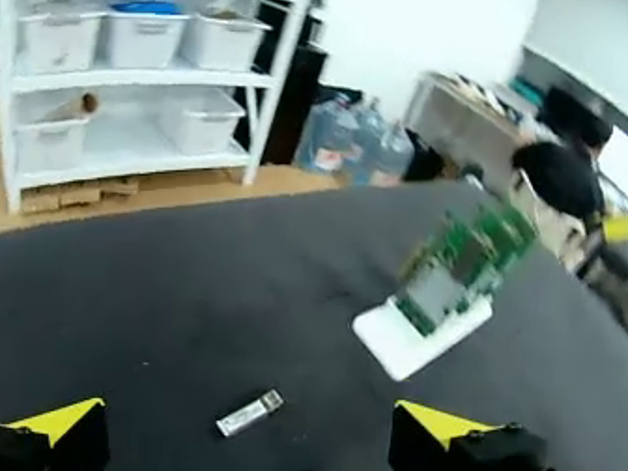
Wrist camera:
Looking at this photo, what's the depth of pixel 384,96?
281.3 centimetres
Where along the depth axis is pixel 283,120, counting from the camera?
206.9 centimetres
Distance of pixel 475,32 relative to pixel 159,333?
338.2 centimetres
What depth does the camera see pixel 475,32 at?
276.6 centimetres
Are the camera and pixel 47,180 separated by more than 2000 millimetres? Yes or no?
no
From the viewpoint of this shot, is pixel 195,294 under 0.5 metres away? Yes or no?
yes
